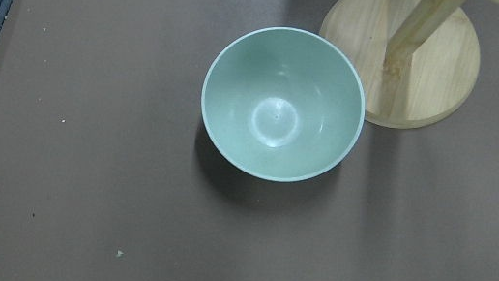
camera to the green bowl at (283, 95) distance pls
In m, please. around 0.421m
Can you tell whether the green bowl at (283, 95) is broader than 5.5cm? yes
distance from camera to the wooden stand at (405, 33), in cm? around 38.0cm
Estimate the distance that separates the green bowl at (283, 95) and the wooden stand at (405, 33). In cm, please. around 11.6cm
